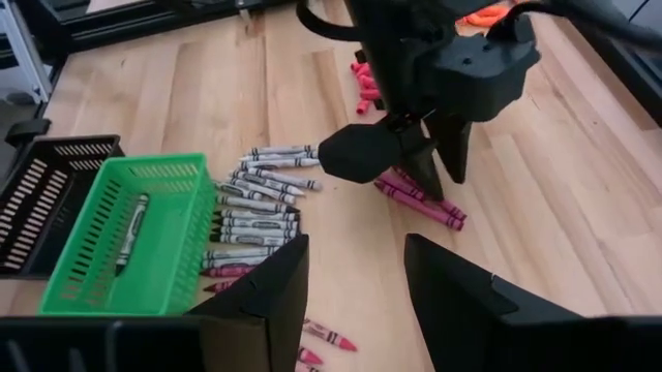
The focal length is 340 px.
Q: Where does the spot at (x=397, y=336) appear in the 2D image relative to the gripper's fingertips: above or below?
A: below
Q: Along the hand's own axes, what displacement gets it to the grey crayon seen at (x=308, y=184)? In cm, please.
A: left by 3.1 cm, down by 6.2 cm and forward by 22.8 cm
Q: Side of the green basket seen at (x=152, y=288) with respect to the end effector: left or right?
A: left
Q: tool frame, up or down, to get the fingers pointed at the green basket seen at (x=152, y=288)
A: down
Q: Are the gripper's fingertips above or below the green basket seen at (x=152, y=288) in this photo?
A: above
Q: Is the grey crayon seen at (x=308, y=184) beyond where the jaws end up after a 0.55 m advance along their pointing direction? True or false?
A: false
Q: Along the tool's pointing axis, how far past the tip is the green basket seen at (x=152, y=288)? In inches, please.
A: 6.6 in
